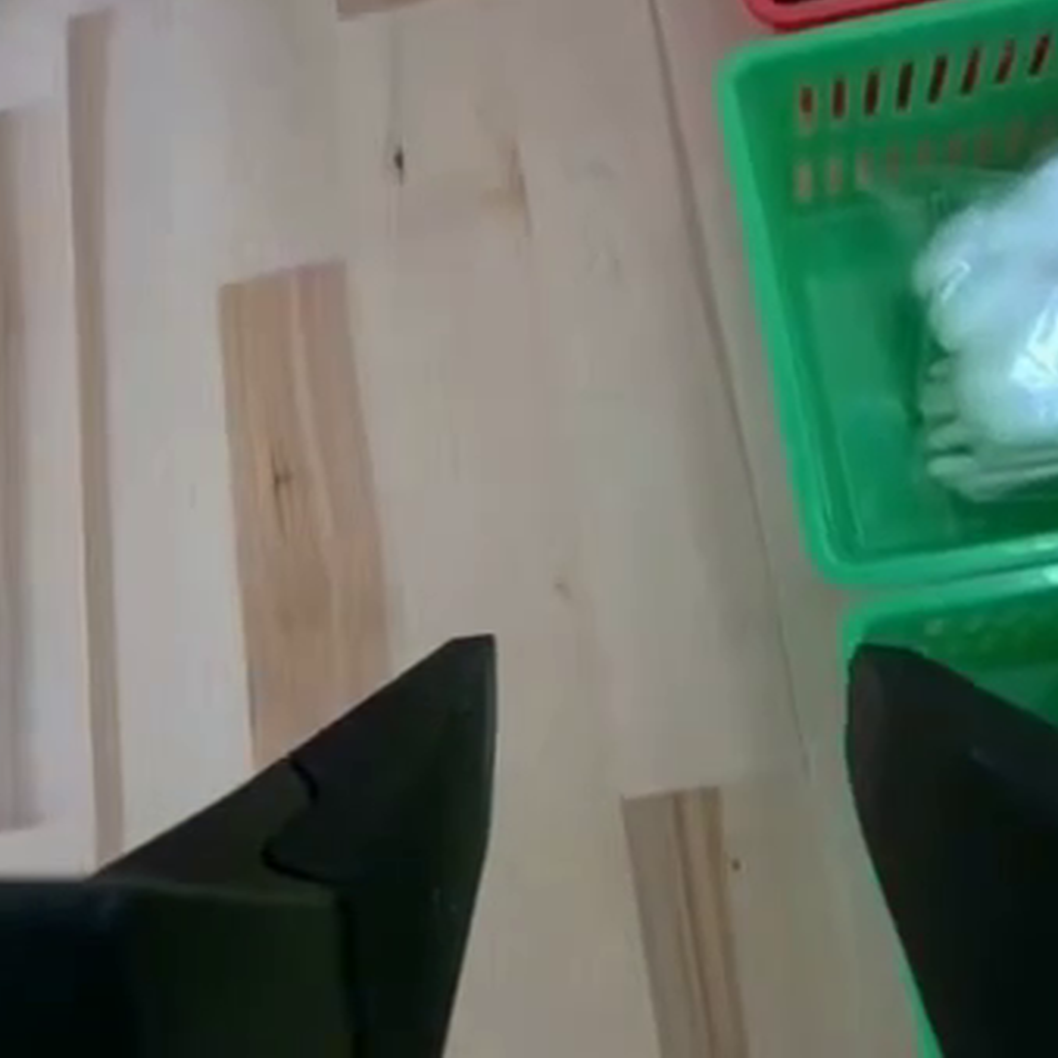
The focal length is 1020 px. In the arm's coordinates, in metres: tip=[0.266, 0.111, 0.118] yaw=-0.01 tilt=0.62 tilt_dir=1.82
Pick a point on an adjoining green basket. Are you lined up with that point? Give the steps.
Adjoining green basket: pixel (953, 79)
Going straight down, the gripper lands at: (719, 713)
Gap right in the image ≈ 0.056 m
Gap up in the image ≈ 0.133 m
Image right, in the arm's axes = (cos(yaw), sin(yaw)) = (cos(-0.01), sin(-0.01)) = (1.000, -0.010)
Image up, in the arm's axes = (-sin(yaw), cos(yaw)) = (0.010, 1.000)
Move = gap right * image right + gap up * image up = 0.056 * (1.000, -0.010) + 0.133 * (0.010, 1.000) = (0.057, 0.132) m
Target = tip + move = (0.266, 0.111) + (0.057, 0.132) = (0.323, 0.243) m
Length of the move = sqrt(0.057^2 + 0.132^2) = 0.144 m
Lined up (within 0.02 m)? 0.144 >= 0.02, so no
